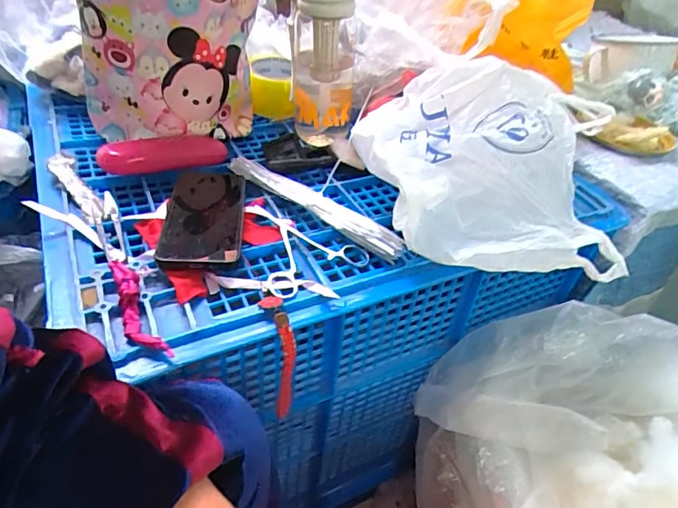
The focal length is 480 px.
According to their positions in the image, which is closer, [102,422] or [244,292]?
[102,422]

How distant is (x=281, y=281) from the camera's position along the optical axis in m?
0.47

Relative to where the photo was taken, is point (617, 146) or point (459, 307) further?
point (617, 146)

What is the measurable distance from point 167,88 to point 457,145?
0.34m

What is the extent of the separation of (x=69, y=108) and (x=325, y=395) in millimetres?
489

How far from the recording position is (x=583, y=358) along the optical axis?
0.53 m

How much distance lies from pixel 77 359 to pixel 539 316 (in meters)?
0.46

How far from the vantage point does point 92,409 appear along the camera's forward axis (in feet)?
0.94

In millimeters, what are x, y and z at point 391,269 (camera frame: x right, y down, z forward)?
(53, 16, 493)

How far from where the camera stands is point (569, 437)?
52.9cm

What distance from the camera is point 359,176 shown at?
625 mm

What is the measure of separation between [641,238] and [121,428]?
64.7 centimetres

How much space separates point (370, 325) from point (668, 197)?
17.53 inches

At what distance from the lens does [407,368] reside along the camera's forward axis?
612mm

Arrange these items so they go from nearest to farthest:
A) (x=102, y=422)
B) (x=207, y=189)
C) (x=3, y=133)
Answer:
(x=102, y=422), (x=207, y=189), (x=3, y=133)

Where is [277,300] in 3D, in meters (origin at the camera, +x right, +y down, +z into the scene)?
(-0.057, 0.043, 0.451)

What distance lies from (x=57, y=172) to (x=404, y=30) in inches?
17.23

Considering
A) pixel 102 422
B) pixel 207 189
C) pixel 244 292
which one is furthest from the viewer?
pixel 207 189

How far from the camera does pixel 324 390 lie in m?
0.55

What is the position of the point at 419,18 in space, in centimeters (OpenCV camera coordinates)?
(10.7, -31.5, 64.9)

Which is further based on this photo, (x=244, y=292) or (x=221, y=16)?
(x=221, y=16)

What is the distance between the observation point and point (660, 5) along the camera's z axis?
1.34 meters

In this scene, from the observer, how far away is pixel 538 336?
538 mm
